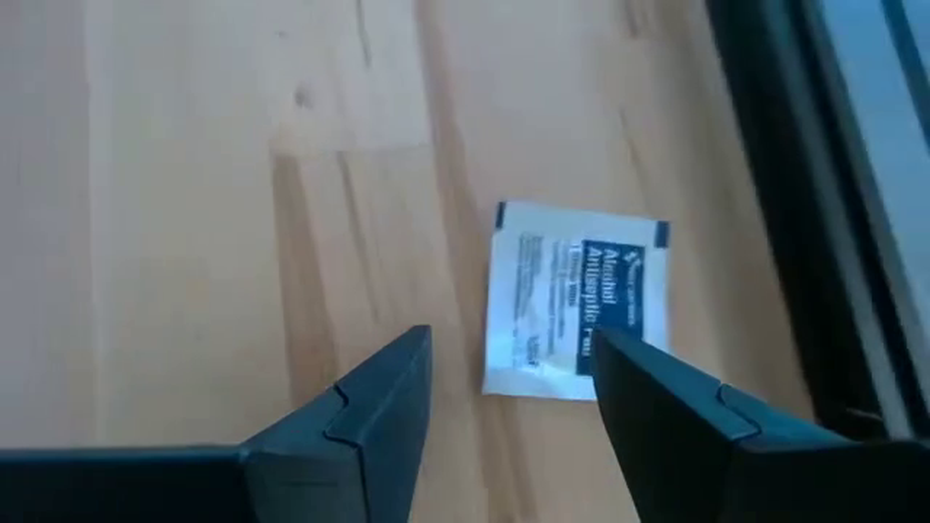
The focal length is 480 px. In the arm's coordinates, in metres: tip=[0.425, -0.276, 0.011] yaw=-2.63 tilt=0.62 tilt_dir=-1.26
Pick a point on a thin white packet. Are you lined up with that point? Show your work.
Thin white packet: pixel (579, 260)
Where the gripper would land if it went straight down: (507, 348)
Offset right in the picture ≈ 0.020 m
Offset up in the picture ≈ 0.024 m
Picture right, in the arm's axes = (cos(yaw), sin(yaw)) = (cos(-2.63), sin(-2.63)) = (-0.872, -0.490)
Picture up, in the arm's axes = (-sin(yaw), cos(yaw)) = (0.490, -0.872)
Move = offset right * picture right + offset up * picture up = 0.020 * (-0.872, -0.490) + 0.024 * (0.490, -0.872) = (-0.006, -0.031) m
New position = tip + move = (0.425, -0.276) + (-0.006, -0.031) = (0.419, -0.307) m
Length of the move = sqrt((-0.006)^2 + (-0.031)^2) = 0.032 m
Lined up (within 0.02 m)? 0.032 >= 0.02, so no
